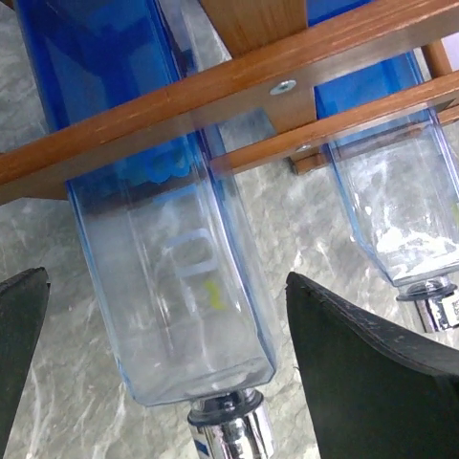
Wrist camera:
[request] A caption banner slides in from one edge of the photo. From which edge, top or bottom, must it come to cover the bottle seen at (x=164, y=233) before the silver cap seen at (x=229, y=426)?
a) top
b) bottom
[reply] a
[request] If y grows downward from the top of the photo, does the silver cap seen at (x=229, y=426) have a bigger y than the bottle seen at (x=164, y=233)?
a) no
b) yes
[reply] b
